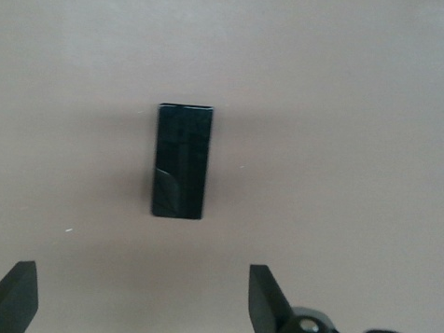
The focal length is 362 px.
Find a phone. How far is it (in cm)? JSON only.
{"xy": [183, 160], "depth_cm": 48.6}
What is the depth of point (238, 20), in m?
0.45
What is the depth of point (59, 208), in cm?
50.3
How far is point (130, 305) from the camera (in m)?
0.54
